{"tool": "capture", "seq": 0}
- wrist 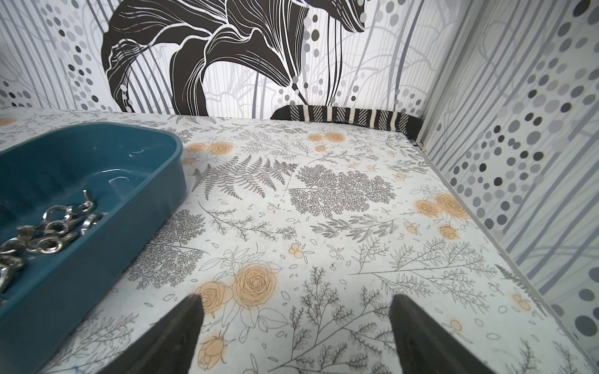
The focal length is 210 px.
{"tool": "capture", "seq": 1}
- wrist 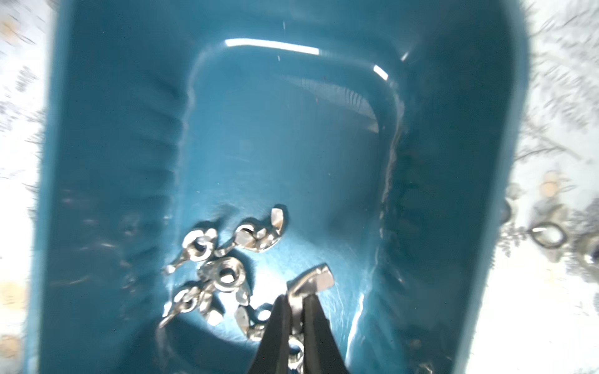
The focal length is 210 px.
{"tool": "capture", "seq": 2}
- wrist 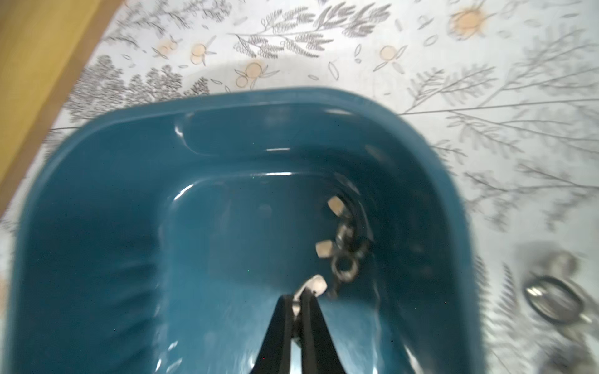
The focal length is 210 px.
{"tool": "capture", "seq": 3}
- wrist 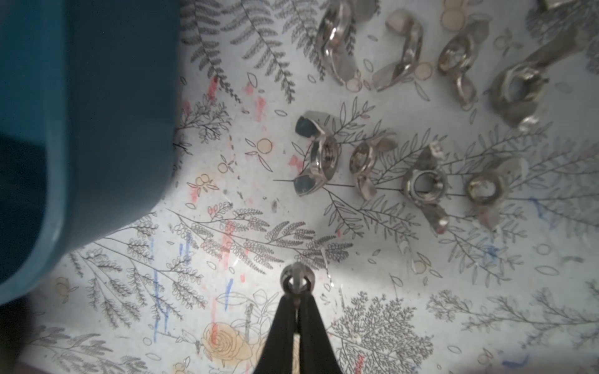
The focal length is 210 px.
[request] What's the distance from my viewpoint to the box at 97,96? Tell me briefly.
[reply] Maybe 66mm.
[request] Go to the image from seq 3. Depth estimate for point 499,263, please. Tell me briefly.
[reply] I'd estimate 112mm.
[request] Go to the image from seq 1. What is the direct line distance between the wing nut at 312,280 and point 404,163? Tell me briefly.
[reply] ~92mm
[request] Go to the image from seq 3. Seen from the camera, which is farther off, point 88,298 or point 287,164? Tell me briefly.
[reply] Point 88,298, by depth.
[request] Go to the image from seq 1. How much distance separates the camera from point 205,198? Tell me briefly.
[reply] Its depth is about 139mm.
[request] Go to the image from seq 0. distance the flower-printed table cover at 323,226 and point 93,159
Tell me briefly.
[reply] Close to 324mm.
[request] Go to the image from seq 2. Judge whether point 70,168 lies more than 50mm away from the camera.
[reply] Yep.
